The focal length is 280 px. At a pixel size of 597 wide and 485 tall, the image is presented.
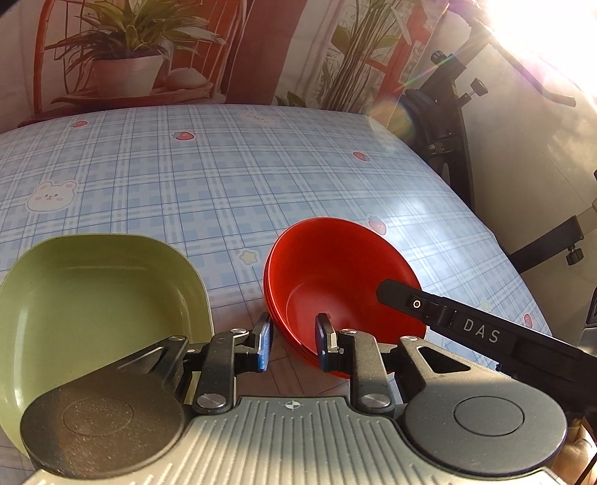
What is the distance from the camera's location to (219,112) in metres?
0.350

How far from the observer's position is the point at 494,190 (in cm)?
71.1

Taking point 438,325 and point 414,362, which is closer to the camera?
point 414,362

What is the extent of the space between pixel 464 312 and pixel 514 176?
2.700 feet

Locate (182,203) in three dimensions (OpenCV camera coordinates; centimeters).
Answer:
(-9.4, -4.1, 22.3)

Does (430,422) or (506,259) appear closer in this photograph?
(430,422)

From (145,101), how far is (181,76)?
7.8cm

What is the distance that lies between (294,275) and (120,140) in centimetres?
25.4

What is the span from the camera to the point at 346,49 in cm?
46.2

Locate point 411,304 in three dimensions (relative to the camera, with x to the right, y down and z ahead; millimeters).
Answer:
(71, 32, 154)

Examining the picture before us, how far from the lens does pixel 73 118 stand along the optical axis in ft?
0.882

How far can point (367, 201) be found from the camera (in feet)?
0.991

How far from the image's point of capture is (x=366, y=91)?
568mm

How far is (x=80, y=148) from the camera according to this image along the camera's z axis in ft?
0.758

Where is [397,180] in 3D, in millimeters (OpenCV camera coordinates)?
(145, -99, 359)

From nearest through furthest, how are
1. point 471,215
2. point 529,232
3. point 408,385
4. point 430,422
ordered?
point 430,422, point 408,385, point 471,215, point 529,232

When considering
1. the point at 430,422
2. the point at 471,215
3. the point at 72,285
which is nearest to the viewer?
the point at 430,422

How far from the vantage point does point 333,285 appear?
19.9cm

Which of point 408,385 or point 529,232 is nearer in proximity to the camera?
point 408,385

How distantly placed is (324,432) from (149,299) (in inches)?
5.17

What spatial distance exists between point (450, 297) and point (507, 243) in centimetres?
66.4

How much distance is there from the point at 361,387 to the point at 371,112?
0.708 m

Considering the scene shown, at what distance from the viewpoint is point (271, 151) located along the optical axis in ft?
1.026
